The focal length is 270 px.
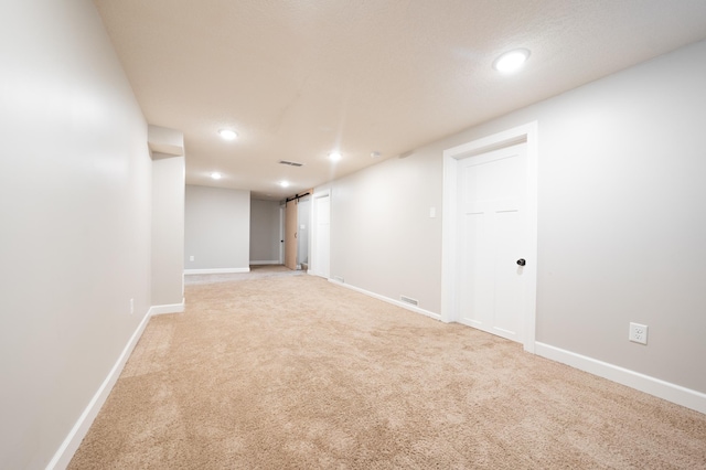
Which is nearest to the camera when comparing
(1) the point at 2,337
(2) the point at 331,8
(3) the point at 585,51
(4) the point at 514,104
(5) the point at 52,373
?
(1) the point at 2,337

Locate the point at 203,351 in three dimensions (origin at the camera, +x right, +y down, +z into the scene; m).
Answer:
(-1.33, 1.03, 2.43)

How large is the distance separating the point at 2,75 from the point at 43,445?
131cm

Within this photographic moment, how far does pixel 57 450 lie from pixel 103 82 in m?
1.95

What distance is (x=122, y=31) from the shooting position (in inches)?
68.7

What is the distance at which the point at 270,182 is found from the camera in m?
6.69

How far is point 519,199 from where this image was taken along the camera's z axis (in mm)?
2762

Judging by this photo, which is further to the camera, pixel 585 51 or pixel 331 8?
pixel 585 51

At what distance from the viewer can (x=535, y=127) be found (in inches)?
99.5

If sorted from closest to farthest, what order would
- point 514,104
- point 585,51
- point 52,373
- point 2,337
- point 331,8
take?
point 2,337, point 52,373, point 331,8, point 585,51, point 514,104

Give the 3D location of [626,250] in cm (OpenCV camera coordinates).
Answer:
(199, 12, 200)

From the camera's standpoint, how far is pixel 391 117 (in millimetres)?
2934

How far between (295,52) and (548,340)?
10.1ft

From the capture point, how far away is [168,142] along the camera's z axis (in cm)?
329

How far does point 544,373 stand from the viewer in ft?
6.93

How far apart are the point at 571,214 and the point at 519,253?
2.01 ft

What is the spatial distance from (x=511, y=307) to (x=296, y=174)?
4.59m

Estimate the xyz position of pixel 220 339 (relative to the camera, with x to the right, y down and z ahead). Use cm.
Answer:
(-132, 103, 272)

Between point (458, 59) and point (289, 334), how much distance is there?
285 centimetres

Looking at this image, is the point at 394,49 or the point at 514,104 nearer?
the point at 394,49

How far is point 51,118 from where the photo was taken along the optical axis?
1112 mm

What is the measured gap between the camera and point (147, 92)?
2490 mm

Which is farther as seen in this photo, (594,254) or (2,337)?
(594,254)
